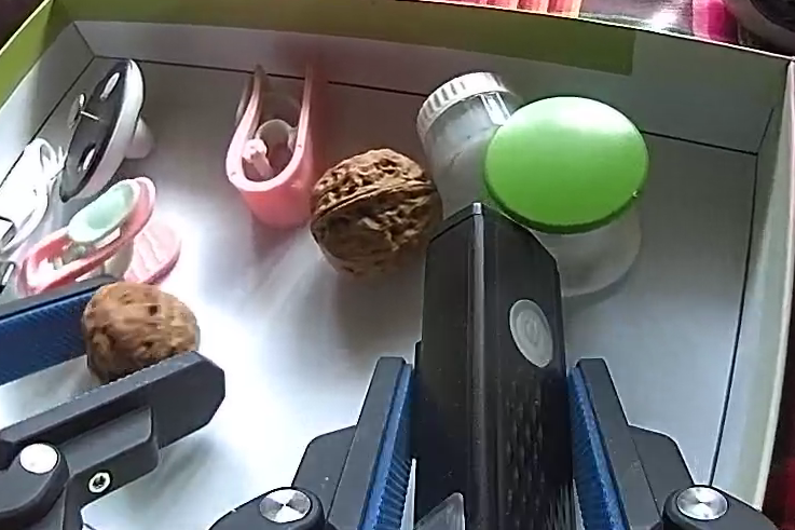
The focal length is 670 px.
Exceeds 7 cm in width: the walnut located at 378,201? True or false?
False
